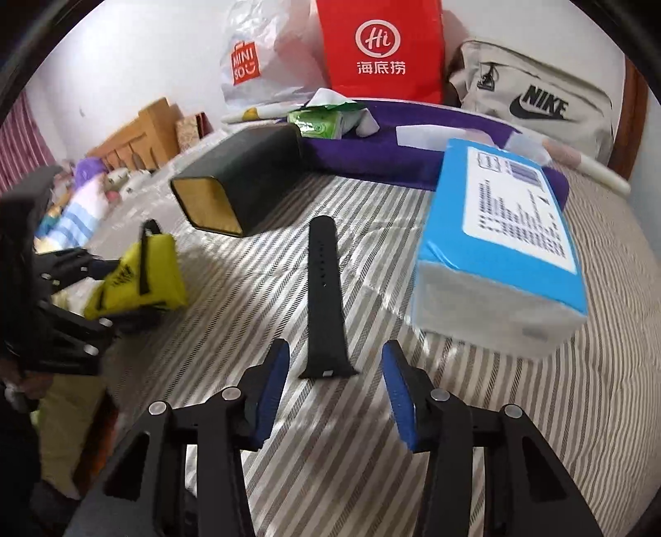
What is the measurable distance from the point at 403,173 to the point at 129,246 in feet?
1.08

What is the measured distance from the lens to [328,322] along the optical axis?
150 mm

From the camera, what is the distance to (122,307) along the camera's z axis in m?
0.14

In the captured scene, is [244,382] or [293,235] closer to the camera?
[244,382]

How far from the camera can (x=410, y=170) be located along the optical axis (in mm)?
217

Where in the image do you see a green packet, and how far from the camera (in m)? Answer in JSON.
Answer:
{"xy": [318, 122], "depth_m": 0.251}

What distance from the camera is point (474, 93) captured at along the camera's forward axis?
1.011ft

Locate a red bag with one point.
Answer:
(380,46)

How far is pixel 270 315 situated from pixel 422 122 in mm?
361

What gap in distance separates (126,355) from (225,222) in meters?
0.14

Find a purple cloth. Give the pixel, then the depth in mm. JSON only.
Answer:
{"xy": [372, 153], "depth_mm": 220}

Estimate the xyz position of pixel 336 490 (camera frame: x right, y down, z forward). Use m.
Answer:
(0.000, 0.101, 0.092)

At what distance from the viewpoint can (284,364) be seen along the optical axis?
0.11m

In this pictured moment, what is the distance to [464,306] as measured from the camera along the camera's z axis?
102 mm

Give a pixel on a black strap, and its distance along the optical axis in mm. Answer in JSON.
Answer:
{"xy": [326, 289], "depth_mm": 163}

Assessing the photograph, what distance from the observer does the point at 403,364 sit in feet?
0.31

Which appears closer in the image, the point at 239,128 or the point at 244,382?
the point at 244,382

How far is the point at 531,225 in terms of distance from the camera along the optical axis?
0.10 metres

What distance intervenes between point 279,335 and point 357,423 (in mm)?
70

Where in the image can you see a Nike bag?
(533, 103)

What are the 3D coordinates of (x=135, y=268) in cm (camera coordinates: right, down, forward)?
(-15.2, -0.9, 14.9)

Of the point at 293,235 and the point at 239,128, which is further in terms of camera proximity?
the point at 239,128

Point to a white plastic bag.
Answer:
(248,66)
